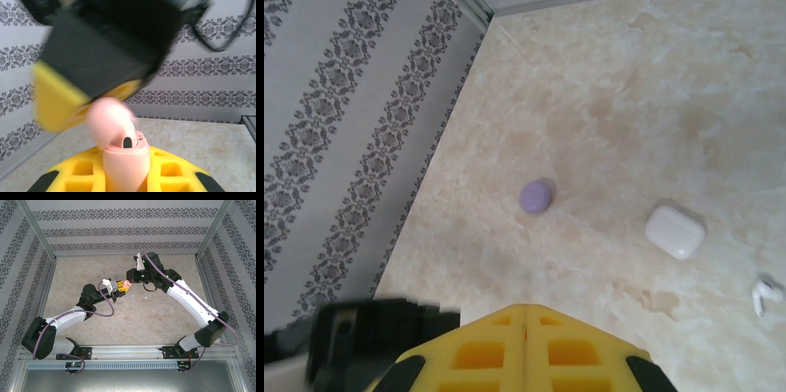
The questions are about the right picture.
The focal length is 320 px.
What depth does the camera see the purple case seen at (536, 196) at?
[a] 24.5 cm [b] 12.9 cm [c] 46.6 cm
[c]
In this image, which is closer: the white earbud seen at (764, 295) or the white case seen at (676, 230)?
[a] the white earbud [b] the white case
[a]
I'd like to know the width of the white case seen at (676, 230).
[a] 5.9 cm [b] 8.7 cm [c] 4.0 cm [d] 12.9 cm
[a]
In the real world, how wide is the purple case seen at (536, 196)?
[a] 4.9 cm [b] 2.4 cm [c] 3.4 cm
[a]
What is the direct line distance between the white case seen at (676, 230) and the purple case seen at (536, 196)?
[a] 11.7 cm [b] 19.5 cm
[b]
